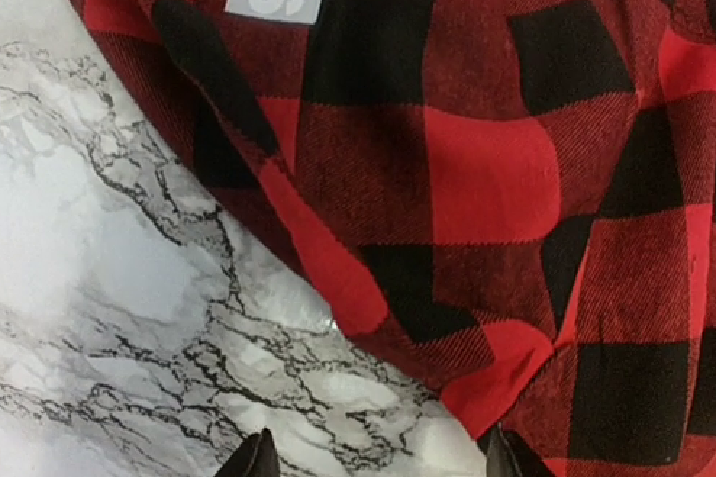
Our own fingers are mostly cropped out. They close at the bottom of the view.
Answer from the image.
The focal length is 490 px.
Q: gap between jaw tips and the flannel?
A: About 8.6 centimeters
